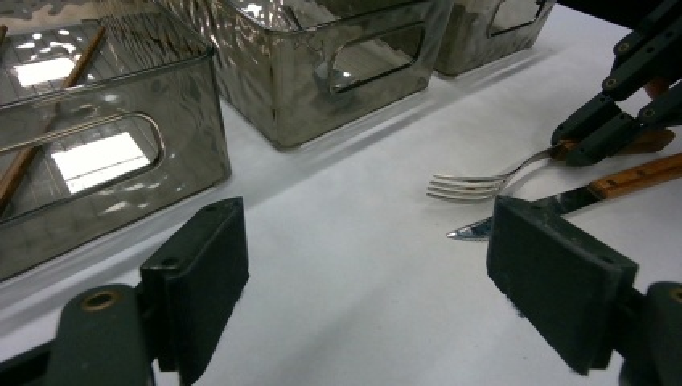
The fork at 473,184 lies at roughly 8.6 inches from the camera.
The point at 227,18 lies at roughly 7.7 inches from the camera.
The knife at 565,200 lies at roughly 8.4 inches from the camera.
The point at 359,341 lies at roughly 5.8 inches from the camera.
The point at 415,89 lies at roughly 11.0 inches from the camera.
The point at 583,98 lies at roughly 12.0 inches from the camera.
